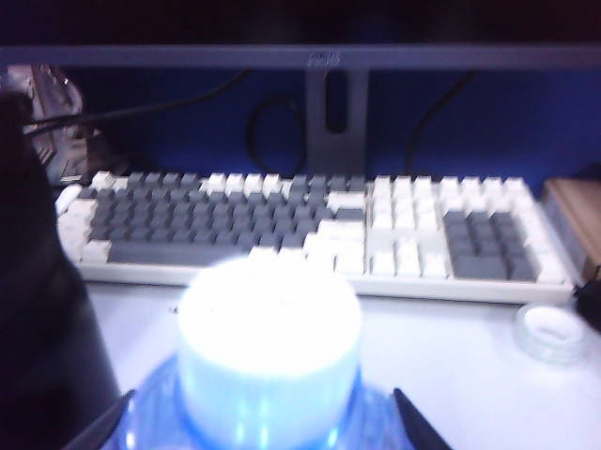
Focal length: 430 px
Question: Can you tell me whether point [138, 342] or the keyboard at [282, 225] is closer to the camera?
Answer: Point [138, 342].

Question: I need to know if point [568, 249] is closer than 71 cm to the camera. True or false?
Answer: True.

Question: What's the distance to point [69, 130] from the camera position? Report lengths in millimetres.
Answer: 457 mm.

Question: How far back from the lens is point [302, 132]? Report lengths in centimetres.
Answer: 47.8 cm.

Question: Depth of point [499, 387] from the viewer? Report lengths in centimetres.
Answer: 27.1 cm.

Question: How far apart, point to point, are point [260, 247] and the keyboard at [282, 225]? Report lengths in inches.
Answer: 1.2 in.

